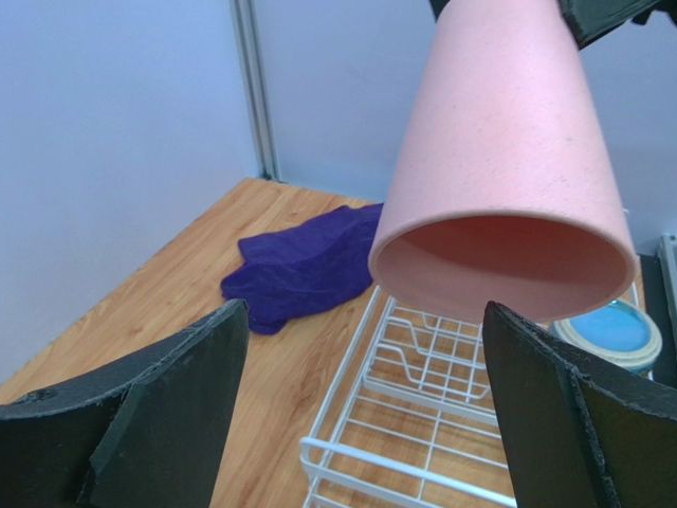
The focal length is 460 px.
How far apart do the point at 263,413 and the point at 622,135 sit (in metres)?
0.622

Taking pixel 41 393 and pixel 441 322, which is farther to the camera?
pixel 441 322

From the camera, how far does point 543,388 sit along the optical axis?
94 millimetres

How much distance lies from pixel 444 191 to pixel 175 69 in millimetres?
663

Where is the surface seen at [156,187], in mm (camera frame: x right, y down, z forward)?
(-272, -99, 701)

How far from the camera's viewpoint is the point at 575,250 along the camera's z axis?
0.551 ft

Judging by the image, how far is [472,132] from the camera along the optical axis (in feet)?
0.463

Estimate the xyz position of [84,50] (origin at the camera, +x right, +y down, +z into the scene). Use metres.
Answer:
(-0.295, -0.237, 0.549)

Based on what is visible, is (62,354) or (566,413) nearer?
(566,413)

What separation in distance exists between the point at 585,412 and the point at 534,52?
0.431 ft

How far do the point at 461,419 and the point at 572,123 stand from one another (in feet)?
1.329

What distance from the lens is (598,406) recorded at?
0.072 m

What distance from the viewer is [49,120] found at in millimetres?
532

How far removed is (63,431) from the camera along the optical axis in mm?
61

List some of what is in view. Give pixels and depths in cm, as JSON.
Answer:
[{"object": "pink tapered plastic tumbler", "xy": [504, 127], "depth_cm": 13.7}]

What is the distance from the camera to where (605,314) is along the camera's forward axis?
1.210 ft

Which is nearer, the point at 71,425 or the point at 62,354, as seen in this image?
the point at 71,425

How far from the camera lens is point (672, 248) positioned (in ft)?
2.205
